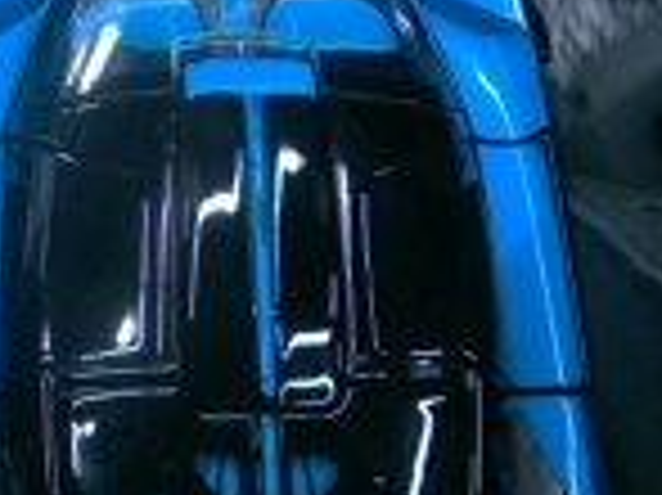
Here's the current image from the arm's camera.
Q1. Could you estimate how far the blue toy car located at x=245, y=200 is from the camera?
A1. about 3.2 inches

Q2. The blue toy car located at x=245, y=200 is how far from the surface at x=2, y=303?
A2. about 0.9 inches

Q3. What's the depth of the surface at x=65, y=87 in this frame?
A3. about 3.3 inches

Q4. I'd like the distance from the camera to the surface at x=605, y=294.
A4. about 3.5 inches

Q5. For this image, determine the depth of the surface at x=583, y=393.
A5. about 3.5 inches

Q6. What is the depth value of the surface at x=529, y=357?
A6. about 3.5 inches

Q7. how far apart the surface at x=529, y=357 and the surface at x=461, y=479
A7. about 0.5 inches

Q8. Report the depth value at the surface at x=461, y=479.
A8. about 3.2 inches

